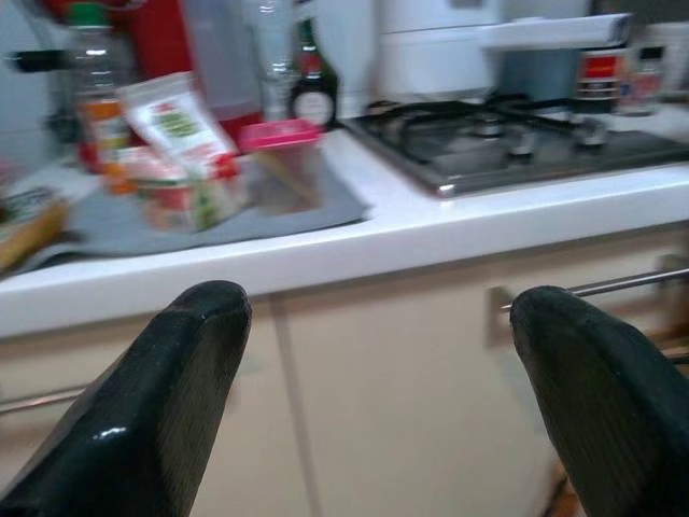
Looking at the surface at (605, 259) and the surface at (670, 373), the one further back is the surface at (605, 259).
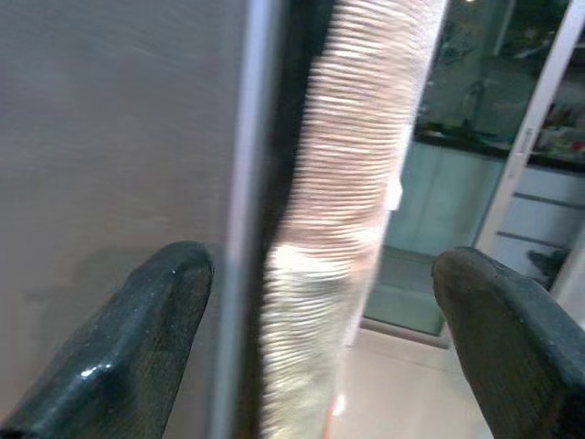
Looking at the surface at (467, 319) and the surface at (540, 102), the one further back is the surface at (540, 102).
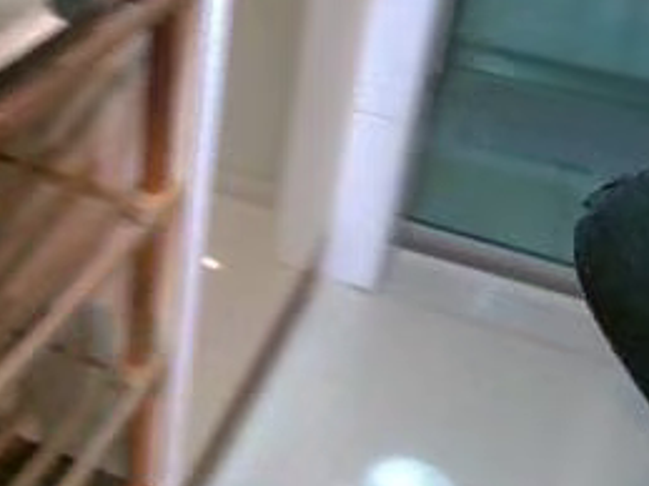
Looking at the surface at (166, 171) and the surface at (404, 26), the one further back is the surface at (404, 26).
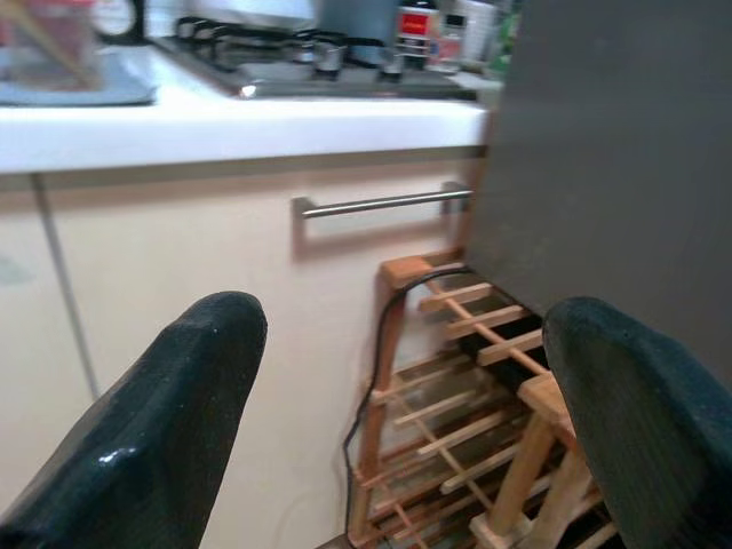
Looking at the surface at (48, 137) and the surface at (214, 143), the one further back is the surface at (214, 143).
